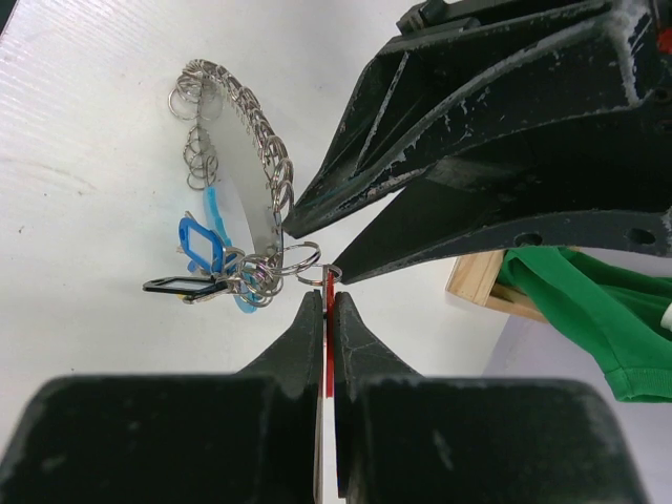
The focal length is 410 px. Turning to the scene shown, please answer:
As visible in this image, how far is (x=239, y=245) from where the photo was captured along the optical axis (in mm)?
343

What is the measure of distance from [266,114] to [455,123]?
0.238 m

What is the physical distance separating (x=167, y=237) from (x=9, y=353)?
12.3cm

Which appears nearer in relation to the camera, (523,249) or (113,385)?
(113,385)

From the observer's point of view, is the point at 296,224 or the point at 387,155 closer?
the point at 387,155

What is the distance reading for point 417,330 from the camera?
0.533m

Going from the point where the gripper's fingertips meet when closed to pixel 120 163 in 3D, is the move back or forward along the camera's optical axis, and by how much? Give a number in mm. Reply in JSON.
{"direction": "forward", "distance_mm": 122}

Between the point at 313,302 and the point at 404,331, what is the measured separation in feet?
1.331

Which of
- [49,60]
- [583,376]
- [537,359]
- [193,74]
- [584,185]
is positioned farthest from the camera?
[537,359]

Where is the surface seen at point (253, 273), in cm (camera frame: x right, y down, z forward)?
(-3.7, 0.9, 18.4)

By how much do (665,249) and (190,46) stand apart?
0.287 m

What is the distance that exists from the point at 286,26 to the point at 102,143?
0.525ft

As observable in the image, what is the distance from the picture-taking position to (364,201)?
14.3 cm

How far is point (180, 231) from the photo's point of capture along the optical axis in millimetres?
302

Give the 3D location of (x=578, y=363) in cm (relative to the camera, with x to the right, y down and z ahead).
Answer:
(36.8, 16.8, 61.7)

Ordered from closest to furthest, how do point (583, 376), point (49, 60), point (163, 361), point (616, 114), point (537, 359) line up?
point (616, 114) → point (49, 60) → point (163, 361) → point (583, 376) → point (537, 359)

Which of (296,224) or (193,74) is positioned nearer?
(296,224)

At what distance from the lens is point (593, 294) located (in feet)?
1.361

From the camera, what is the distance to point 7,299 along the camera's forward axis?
0.256 meters

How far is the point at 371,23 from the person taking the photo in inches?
14.01

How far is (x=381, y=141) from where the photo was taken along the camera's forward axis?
0.477ft

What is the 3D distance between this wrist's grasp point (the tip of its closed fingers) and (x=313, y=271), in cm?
24.8

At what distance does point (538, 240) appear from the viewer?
14.0 centimetres

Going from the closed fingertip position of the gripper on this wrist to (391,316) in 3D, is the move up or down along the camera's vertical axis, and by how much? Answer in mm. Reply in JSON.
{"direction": "down", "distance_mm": 59}

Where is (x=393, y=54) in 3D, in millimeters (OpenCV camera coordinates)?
(21, -72, 147)

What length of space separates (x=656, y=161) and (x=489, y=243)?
0.175ft

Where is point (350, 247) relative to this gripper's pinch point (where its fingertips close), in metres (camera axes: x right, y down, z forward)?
(0.008, -0.019, 0.032)
